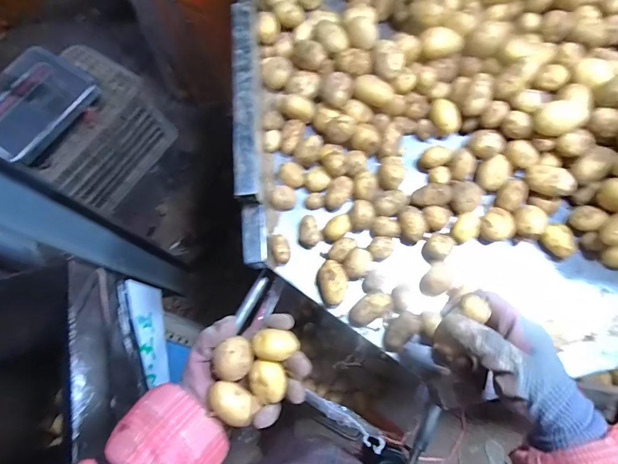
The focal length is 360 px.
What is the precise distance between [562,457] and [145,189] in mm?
1393

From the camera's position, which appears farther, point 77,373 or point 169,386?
point 77,373

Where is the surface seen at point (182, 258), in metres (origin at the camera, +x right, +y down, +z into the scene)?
(-0.439, 0.091, 1.235)

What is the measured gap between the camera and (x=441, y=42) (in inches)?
19.48

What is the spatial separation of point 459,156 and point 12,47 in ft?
6.707

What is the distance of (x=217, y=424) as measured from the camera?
0.355 m

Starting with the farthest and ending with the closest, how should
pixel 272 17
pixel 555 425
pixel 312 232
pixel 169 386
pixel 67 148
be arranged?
1. pixel 67 148
2. pixel 272 17
3. pixel 312 232
4. pixel 169 386
5. pixel 555 425

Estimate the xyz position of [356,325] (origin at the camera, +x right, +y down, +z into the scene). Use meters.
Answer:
(0.060, 0.119, 0.456)

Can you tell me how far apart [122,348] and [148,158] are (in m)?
0.897

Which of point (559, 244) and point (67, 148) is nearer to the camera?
point (559, 244)

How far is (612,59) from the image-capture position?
462 mm

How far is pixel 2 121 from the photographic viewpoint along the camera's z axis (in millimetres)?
1030

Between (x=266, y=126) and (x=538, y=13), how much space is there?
16.71 inches

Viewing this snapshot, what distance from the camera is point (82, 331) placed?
52.7 centimetres

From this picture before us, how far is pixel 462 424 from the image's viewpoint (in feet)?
3.359

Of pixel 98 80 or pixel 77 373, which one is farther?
pixel 98 80

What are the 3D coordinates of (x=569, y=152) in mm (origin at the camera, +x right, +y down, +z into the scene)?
(330, -100, 450)

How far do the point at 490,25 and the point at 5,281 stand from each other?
0.820m

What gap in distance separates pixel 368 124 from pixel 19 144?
1.108 metres

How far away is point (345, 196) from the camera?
1.571 ft

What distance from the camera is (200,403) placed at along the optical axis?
360 mm

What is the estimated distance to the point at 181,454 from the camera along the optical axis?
0.327m

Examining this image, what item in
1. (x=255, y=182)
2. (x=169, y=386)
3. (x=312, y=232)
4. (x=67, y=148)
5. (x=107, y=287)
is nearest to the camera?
(x=169, y=386)
